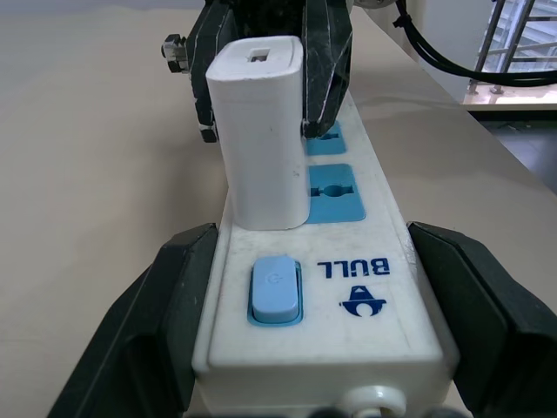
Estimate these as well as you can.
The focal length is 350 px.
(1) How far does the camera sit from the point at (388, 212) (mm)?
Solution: ~105 mm.
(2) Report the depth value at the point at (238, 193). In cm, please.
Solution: ~9.6 cm.
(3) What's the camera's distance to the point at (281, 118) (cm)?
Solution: ~8.1 cm.
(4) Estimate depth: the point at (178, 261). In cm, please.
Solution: ~7.6 cm.
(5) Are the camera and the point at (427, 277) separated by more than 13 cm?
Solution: No.
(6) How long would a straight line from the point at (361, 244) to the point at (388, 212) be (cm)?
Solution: ~1.8 cm.
